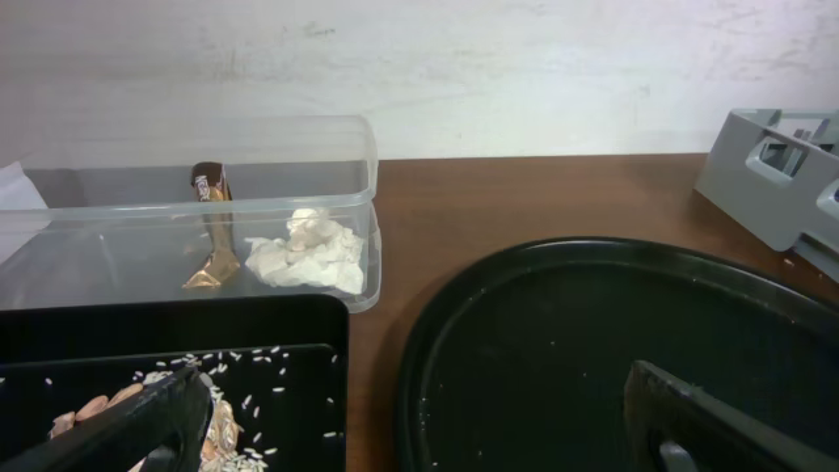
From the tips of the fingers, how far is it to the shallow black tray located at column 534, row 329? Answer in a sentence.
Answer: The straight-line distance between the gripper tips and the shallow black tray located at column 534, row 329 is 25.5 cm.
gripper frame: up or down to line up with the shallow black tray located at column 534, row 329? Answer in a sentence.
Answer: To aim directly at the shallow black tray located at column 534, row 329, the end effector must shift, in its own frame, down.
